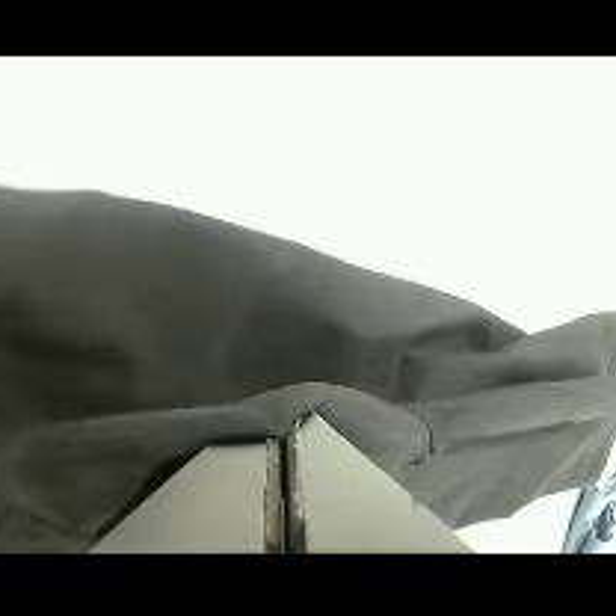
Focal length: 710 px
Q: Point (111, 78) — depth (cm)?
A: 19.1 cm or so.
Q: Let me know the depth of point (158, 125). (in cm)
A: Depth: 20.6 cm.
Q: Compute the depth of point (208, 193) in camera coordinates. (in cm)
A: 22.7 cm.
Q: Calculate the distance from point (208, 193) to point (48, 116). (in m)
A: The distance is about 0.059 m.
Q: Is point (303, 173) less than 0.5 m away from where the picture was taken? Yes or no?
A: Yes
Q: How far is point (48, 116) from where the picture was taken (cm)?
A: Looks like 18.1 cm.
